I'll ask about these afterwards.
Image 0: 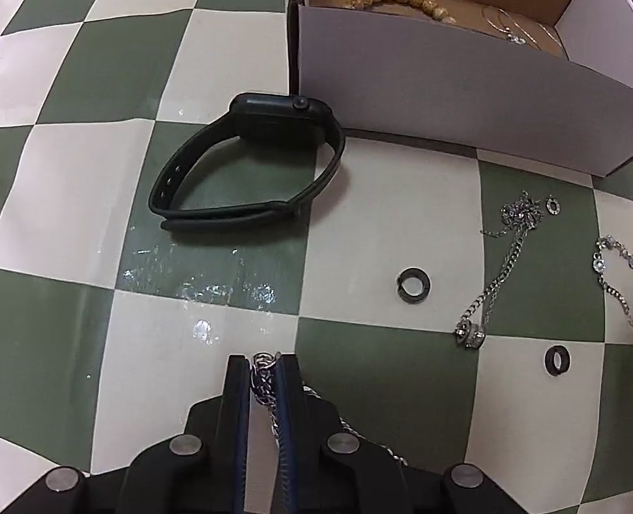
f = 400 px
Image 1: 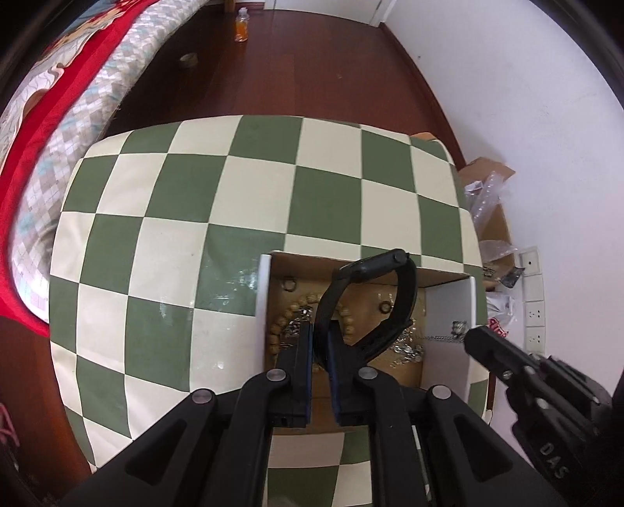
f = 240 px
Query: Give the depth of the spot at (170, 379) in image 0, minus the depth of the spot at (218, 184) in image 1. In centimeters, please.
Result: -7.9
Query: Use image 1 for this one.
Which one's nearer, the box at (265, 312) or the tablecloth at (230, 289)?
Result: box
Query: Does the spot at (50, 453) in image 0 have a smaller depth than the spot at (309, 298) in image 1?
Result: yes
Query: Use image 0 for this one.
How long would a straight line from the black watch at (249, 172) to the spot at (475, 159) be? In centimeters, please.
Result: 10.6
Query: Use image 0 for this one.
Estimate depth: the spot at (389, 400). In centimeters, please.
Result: 14.7
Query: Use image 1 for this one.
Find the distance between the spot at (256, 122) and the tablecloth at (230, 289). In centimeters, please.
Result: 19.7
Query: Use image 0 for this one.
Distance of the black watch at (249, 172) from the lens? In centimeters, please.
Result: 16.7
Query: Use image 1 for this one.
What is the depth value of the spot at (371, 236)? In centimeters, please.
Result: 24.8
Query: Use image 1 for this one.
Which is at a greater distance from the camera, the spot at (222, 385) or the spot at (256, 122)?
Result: spot at (256, 122)
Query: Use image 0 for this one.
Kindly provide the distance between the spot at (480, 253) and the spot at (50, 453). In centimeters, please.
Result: 20.7
